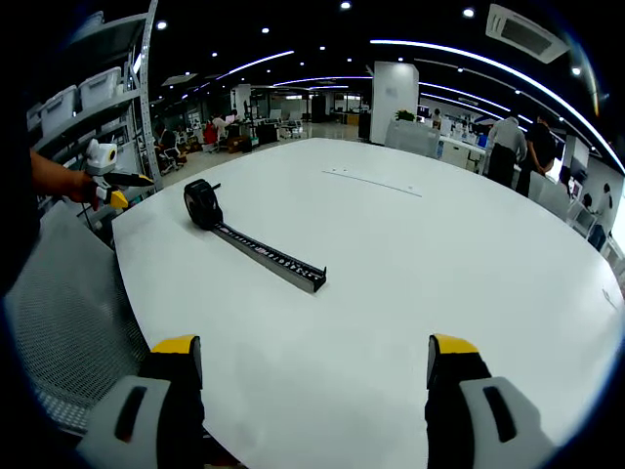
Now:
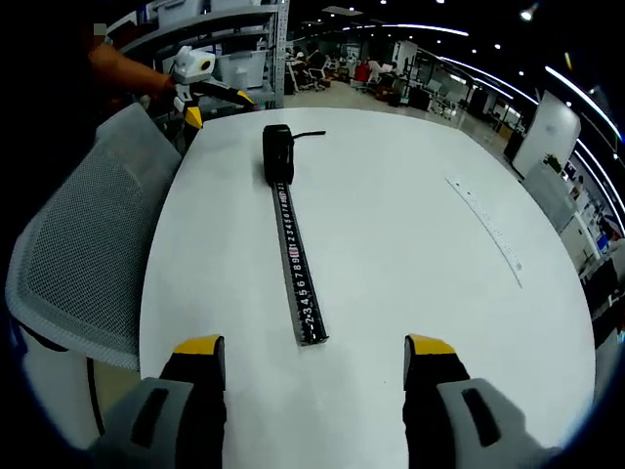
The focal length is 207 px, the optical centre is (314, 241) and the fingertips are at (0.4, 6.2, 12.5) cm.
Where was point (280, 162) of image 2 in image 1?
[210, 209]
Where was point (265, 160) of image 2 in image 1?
[192, 216]
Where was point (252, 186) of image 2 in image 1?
[194, 236]
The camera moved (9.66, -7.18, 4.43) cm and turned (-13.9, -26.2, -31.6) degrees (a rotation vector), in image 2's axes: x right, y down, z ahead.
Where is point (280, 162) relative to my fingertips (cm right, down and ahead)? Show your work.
Same point in image 1: (210, 209)
Lens distortion: too large to triangulate
Depth ≈ 28.6 cm
Right of the camera ≈ -5.0 cm
Down from the camera ≈ -11.6 cm
Offset = (right, down, depth) − fingertips = (-5.0, -11.6, 28.6) − (0.4, 6.2, 12.5) = (-5.4, -17.8, 16.1) cm
Is that point where the fingertips would close? no
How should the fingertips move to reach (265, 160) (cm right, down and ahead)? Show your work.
Same point in image 1: (192, 216)
Lens distortion: too large to triangulate
Depth ≈ 29.4 cm
Right of the camera ≈ -7.6 cm
Down from the camera ≈ -12.4 cm
Offset = (right, down, depth) − fingertips = (-7.6, -12.4, 29.4) − (0.4, 6.2, 12.5) = (-8.0, -18.6, 16.9) cm
Is that point where the fingertips would close? no
